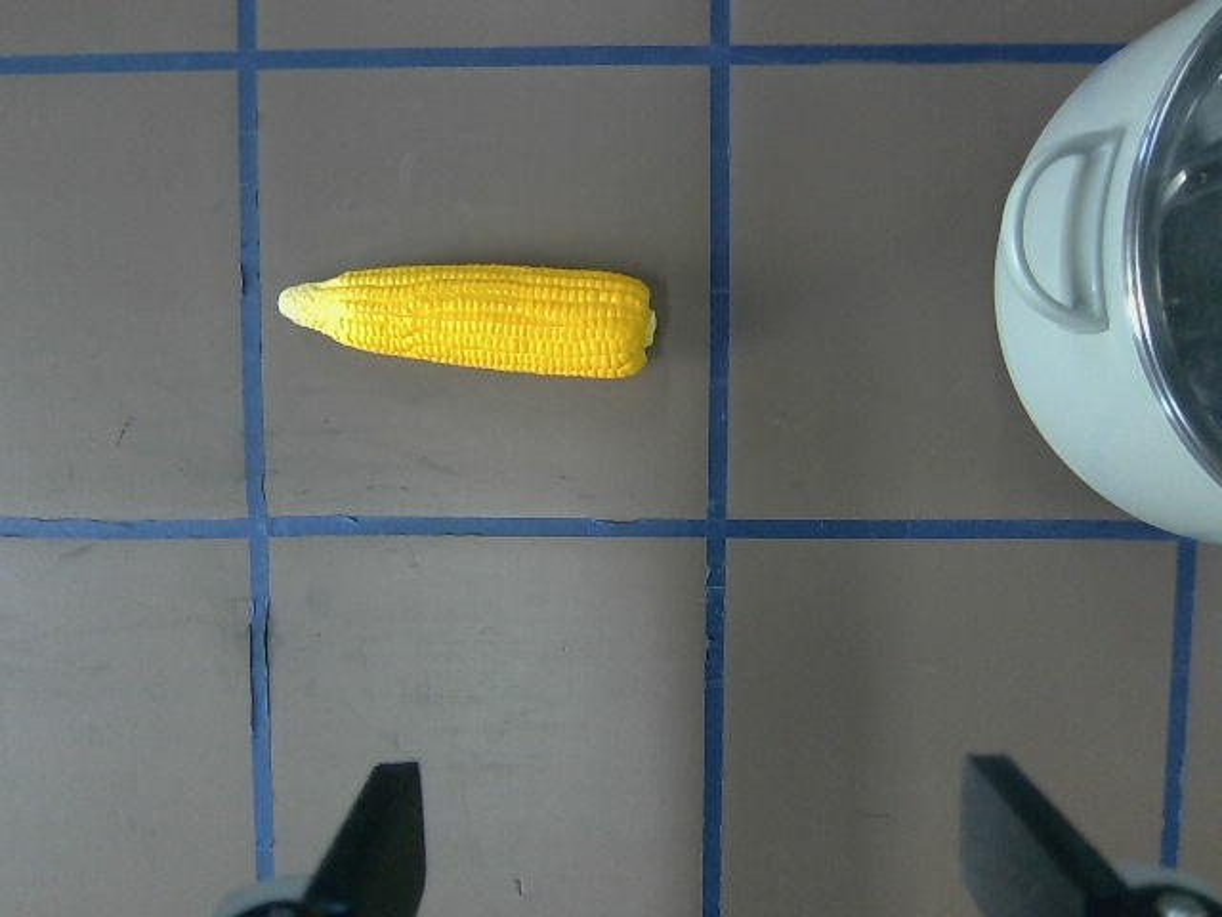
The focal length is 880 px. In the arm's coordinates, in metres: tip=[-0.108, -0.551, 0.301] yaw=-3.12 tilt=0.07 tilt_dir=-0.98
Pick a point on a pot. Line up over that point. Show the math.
Pot: at (1110, 249)
Where the gripper would land: (661, 543)
Error right in the image ≈ 0.168 m
Error up in the image ≈ 0.127 m
Image right, in the arm's axes = (cos(yaw), sin(yaw)) = (cos(-3.12), sin(-3.12)) = (-1.000, -0.022)
Image up, in the arm's axes = (-sin(yaw), cos(yaw)) = (0.022, -1.000)
Move = error right · image right + error up · image up = 0.168 · (-1.000, -0.022) + 0.127 · (0.022, -1.000) = (-0.165, -0.131) m
New position = tip + move = (-0.108, -0.551) + (-0.165, -0.131) = (-0.273, -0.682) m
Distance to move = √((-0.165)² + (-0.131)²) = 0.211 m
Lined up before the move (within 0.02 m)? 0.211 ≥ 0.02, so no
